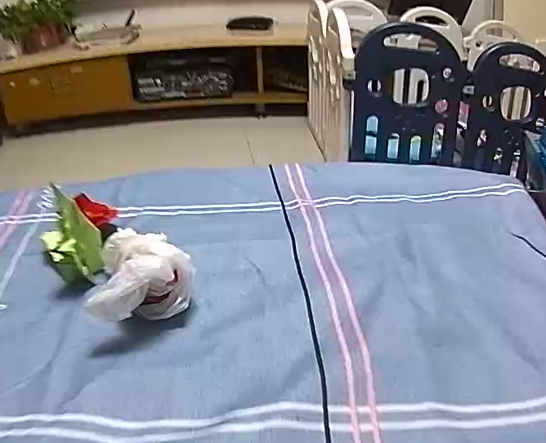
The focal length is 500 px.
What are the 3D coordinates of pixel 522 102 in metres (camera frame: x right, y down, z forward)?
(0.850, -0.428, 1.509)

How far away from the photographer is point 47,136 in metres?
2.227

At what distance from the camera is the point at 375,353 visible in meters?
0.372

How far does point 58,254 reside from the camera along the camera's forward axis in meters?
0.419

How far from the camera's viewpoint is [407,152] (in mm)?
1583

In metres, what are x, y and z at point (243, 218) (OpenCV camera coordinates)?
(-0.032, -0.003, 0.554)

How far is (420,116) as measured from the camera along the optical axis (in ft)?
4.985

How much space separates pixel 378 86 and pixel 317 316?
47.28 inches

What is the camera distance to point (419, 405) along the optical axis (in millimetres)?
333

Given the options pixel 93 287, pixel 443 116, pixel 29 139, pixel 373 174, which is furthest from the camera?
pixel 29 139

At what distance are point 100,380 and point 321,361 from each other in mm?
165

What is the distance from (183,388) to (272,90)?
84.08 inches

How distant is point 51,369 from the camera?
345 mm

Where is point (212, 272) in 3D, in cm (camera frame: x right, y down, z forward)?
(-5.6, 4.7, 46.4)

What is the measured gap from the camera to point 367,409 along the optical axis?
1.068ft

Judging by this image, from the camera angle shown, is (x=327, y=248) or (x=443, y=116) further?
(x=443, y=116)

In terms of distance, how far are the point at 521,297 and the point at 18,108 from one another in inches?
89.64

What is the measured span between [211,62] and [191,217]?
1.843m

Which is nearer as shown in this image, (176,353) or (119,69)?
(176,353)

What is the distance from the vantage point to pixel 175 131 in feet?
7.233

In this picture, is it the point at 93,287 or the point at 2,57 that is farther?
the point at 2,57

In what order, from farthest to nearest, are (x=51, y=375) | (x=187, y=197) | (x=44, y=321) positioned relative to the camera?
(x=187, y=197), (x=44, y=321), (x=51, y=375)

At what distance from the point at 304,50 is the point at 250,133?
19.82 inches
